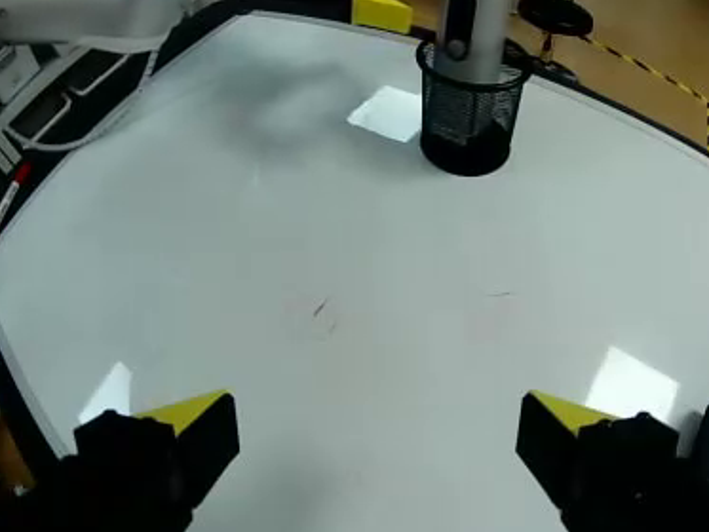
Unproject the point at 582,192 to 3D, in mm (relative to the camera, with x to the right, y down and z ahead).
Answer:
(196, -62, 301)

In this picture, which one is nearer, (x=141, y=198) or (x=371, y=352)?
(x=371, y=352)

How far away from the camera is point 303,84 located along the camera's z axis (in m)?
0.41

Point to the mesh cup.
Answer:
(470, 126)

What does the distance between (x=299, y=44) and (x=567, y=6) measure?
142.2 centimetres

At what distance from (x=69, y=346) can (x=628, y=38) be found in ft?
9.15

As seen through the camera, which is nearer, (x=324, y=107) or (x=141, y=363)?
(x=141, y=363)

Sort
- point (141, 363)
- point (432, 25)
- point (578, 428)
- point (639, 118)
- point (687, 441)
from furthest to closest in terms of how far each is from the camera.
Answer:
point (432, 25) > point (639, 118) > point (141, 363) > point (687, 441) > point (578, 428)

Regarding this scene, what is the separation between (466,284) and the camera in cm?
27.7

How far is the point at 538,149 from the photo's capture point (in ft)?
1.08

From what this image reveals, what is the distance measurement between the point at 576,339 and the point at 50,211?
1.808 ft

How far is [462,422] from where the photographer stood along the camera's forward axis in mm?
231

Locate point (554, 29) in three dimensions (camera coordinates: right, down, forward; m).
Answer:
(0.774, -0.922, 1.221)

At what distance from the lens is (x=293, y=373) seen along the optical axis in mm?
261

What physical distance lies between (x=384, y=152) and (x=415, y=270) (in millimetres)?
121

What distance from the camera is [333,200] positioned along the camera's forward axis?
328mm

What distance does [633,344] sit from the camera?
23.4cm

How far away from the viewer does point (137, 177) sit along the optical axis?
377 millimetres
